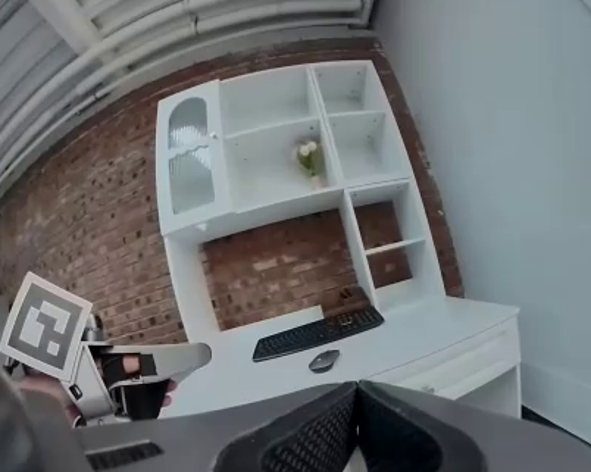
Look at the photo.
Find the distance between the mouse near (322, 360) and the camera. 46.0 centimetres
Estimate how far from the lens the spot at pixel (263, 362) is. 63.7 centimetres
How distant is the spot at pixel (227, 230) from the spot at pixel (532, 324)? 137.3 centimetres
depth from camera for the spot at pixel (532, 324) 50.5 centimetres
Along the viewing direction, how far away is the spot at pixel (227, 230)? 102.6 centimetres
